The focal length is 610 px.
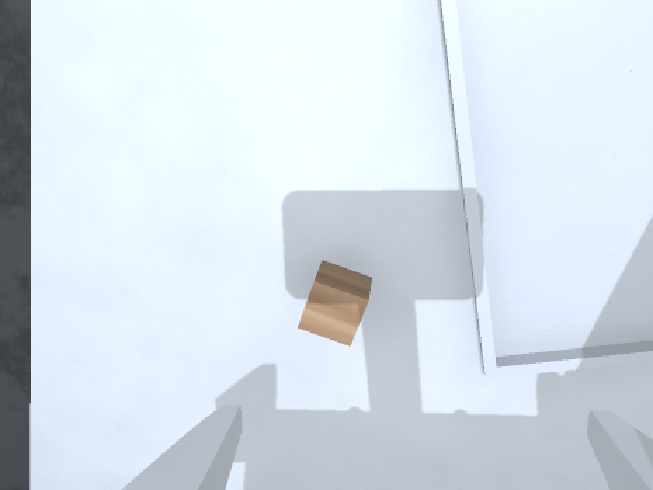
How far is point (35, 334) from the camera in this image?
0.24 m

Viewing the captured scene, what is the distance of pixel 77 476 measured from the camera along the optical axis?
0.27 m

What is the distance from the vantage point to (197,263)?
0.739 feet

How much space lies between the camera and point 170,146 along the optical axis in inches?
8.31

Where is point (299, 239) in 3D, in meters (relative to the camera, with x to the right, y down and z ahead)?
(-0.009, -0.002, 0.217)

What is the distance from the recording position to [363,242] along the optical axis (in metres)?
0.21

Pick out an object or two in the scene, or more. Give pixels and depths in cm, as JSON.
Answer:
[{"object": "block", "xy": [336, 303], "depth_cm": 20.2}]

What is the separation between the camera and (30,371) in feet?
0.83

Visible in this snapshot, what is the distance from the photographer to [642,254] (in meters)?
0.20

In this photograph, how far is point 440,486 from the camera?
0.25 m
